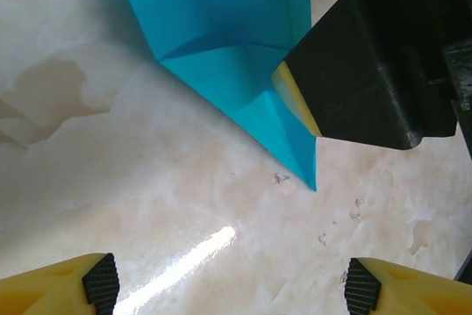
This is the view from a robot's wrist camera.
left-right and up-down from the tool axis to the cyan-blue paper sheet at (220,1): 1 cm to the left, 6 cm up.
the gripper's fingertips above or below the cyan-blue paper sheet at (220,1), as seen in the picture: Below.
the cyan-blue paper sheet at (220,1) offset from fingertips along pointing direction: 12 cm.
